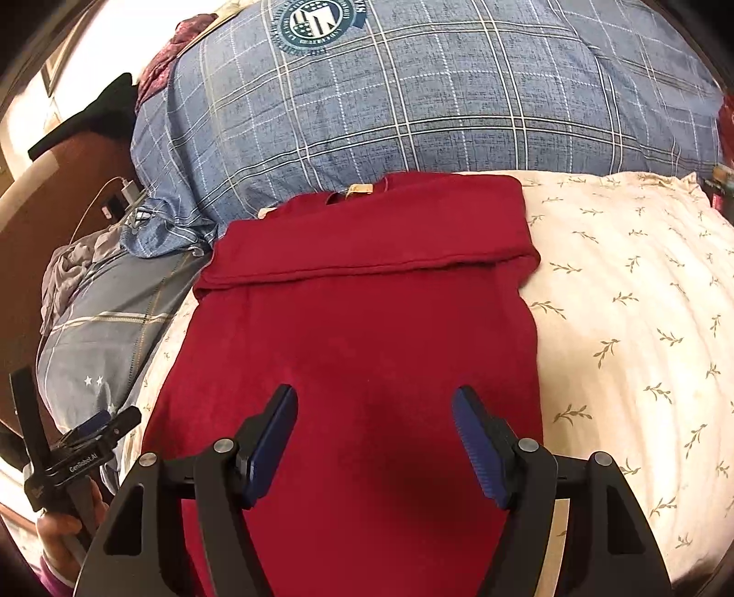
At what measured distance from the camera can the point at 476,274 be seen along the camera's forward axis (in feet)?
0.668

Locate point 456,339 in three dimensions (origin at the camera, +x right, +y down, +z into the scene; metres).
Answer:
(0.054, 0.016, 0.177)

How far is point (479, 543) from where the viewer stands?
0.100 meters

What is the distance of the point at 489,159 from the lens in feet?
1.048

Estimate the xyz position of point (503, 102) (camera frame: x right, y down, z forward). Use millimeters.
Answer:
(172, -276, 261)

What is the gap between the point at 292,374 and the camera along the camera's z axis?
20.3 cm

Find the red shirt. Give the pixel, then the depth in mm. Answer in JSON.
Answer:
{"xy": [363, 330], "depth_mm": 208}

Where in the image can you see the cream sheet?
[632,294]

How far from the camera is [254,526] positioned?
138 millimetres

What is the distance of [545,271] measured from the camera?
19.1 centimetres

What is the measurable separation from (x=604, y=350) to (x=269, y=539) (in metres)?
0.250

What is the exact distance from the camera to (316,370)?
0.199m

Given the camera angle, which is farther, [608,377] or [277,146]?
[277,146]

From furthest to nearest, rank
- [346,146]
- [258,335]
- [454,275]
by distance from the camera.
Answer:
[346,146]
[258,335]
[454,275]

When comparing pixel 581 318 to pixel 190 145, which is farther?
pixel 190 145

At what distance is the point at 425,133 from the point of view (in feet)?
1.034

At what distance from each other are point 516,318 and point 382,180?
0.281m

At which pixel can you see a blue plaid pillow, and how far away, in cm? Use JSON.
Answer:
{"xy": [412, 106], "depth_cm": 29.9}

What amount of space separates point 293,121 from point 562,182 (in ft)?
1.272

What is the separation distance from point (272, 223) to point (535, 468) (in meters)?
0.377
